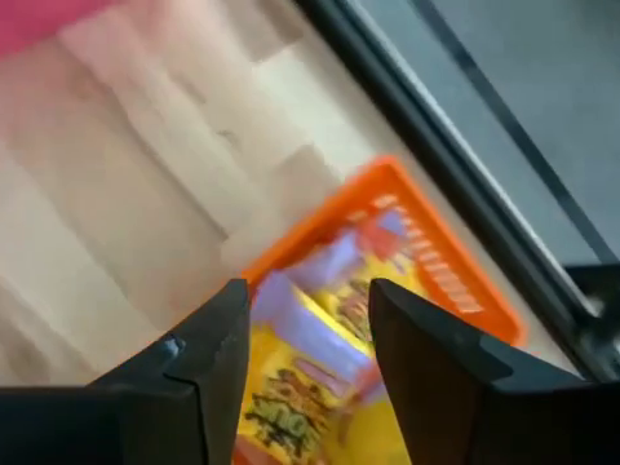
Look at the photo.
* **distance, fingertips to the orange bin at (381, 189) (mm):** 105
